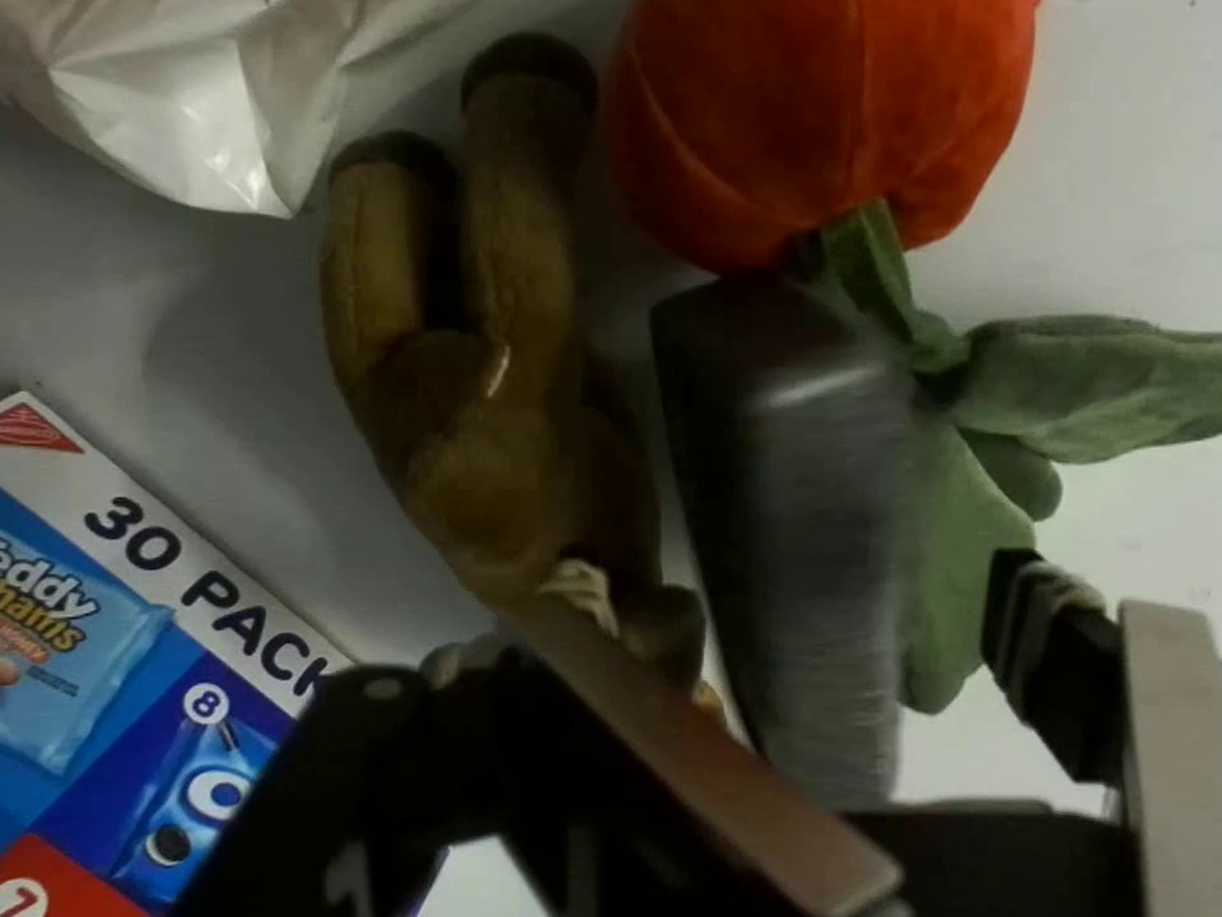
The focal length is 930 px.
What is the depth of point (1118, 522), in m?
0.249
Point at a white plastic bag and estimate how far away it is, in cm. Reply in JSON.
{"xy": [194, 87], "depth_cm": 19.6}
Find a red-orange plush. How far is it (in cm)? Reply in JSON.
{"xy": [800, 110], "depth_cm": 15.9}
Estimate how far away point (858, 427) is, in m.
0.164
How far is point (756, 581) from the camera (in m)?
0.182
